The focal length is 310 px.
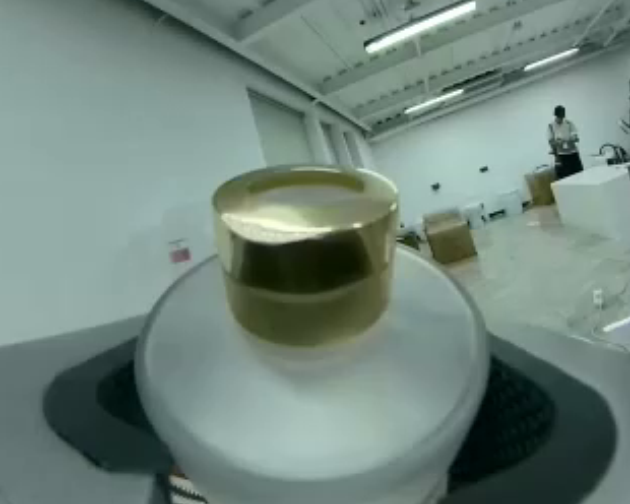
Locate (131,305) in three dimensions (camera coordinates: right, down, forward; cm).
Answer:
(-81.0, 27.6, 131.2)

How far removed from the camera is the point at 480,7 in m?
2.595

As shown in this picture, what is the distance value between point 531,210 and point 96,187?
21.069 feet

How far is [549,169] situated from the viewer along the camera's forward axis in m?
4.822

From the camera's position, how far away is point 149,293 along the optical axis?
1404 mm

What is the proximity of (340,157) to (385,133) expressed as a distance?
1.492 m

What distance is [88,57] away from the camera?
3.722 ft

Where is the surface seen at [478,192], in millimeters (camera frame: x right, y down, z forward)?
(3161, -1016, 5456)

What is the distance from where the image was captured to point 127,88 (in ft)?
4.433

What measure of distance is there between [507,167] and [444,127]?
146.7 centimetres

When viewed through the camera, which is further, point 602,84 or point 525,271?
point 602,84

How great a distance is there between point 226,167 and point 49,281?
1.335 m

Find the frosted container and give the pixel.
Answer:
(307,411)

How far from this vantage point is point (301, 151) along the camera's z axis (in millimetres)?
3639

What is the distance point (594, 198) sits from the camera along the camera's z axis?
250.4 cm

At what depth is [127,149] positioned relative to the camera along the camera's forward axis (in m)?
1.350

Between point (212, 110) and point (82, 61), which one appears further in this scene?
point (212, 110)

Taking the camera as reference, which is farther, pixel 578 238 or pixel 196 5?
pixel 578 238
